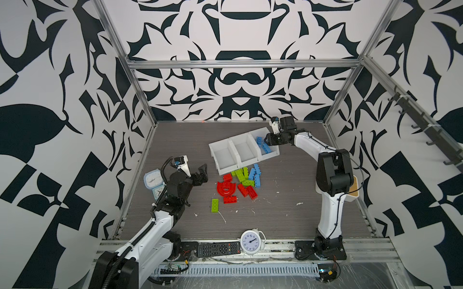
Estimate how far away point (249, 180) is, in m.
0.952
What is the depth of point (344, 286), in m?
0.687
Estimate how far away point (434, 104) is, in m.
0.619
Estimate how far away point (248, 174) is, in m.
0.961
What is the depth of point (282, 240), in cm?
78.7
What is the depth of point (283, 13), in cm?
79.3
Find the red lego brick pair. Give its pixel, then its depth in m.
(249, 190), 0.912 m
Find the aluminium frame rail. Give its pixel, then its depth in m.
(128, 63), 0.939 m
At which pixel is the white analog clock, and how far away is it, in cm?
(252, 241), 75.7 cm
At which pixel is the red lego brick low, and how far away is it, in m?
(232, 199), 0.888 m
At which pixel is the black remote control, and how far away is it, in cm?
(204, 249), 74.2 cm
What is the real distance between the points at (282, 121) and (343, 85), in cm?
51.8
